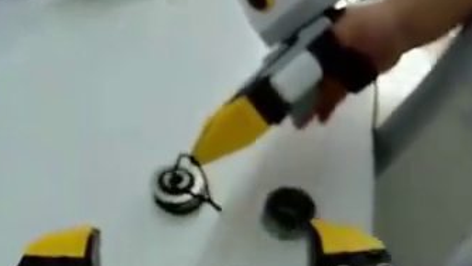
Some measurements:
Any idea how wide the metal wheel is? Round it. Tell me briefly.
roughly 0.03 meters
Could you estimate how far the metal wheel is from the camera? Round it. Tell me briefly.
Around 0.23 meters.
